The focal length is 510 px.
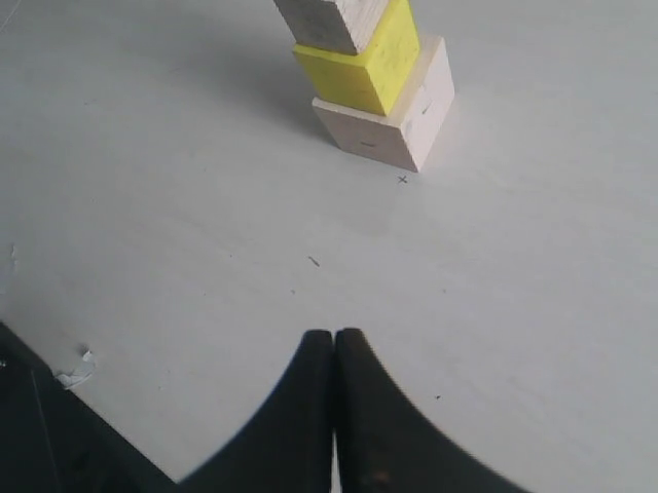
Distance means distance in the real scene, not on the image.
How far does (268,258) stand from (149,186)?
6.98 inches

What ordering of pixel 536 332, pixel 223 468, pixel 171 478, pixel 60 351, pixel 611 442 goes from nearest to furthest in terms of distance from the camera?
1. pixel 223 468
2. pixel 611 442
3. pixel 536 332
4. pixel 171 478
5. pixel 60 351

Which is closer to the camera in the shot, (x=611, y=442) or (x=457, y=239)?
(x=611, y=442)

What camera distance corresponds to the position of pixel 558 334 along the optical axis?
1.187 ft

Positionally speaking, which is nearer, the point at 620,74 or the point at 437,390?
the point at 437,390

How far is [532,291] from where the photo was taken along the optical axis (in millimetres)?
377

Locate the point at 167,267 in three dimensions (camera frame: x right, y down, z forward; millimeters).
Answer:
(-159, 40, 509)

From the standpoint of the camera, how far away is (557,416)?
0.346 metres

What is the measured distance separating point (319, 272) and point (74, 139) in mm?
378

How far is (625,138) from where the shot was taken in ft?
1.279

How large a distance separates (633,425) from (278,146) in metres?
0.369

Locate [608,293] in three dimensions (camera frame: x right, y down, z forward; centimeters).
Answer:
(19.8, 4.6, 35.9)

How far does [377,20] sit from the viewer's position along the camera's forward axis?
12.58 inches

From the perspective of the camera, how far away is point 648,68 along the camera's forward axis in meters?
0.401

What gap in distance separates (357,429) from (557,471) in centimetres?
32.6

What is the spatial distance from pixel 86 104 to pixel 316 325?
1.397ft

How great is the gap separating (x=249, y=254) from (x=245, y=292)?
3.6 centimetres

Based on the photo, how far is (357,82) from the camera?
34.8cm

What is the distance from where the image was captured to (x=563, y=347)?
35.8 centimetres

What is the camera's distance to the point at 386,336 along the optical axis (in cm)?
40.6

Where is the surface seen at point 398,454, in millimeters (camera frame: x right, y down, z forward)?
(10, 30, 68)

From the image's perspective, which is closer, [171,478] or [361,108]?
[361,108]

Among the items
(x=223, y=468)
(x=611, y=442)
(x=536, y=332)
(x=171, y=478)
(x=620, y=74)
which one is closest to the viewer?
(x=223, y=468)
